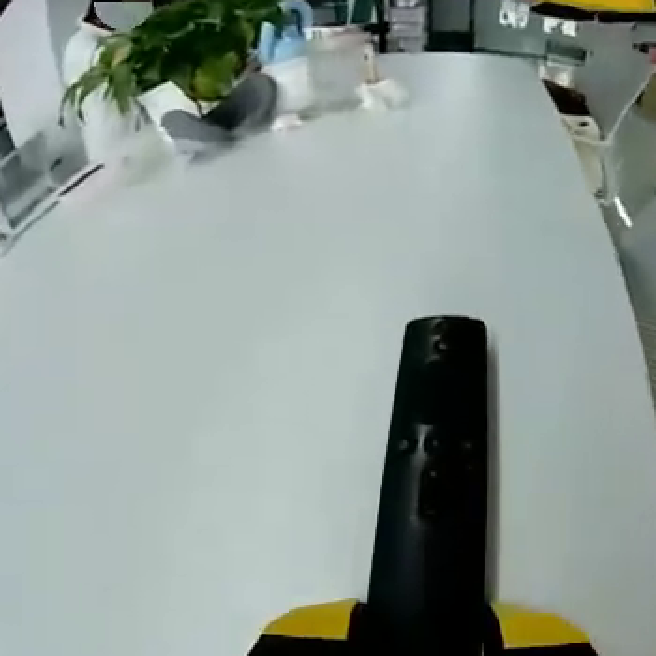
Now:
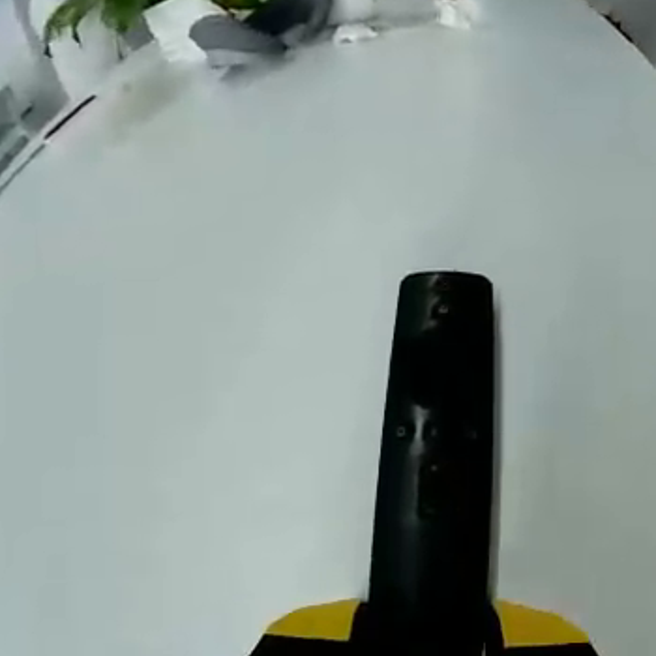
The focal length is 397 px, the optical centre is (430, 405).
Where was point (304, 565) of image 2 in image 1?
[104, 467]
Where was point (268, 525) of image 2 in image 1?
[97, 442]
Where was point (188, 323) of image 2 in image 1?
[102, 330]
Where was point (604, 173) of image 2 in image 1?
[419, 207]
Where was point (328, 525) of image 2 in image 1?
[123, 443]
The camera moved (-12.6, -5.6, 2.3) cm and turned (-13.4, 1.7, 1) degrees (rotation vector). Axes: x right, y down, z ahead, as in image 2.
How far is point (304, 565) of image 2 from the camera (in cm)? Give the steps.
Same point in image 1: (104, 467)
Lens distortion: too large to triangulate
Depth ≈ 12.4 cm
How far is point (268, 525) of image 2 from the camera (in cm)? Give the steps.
Same point in image 1: (97, 442)
Lens distortion: too large to triangulate
Depth ≈ 12.9 cm
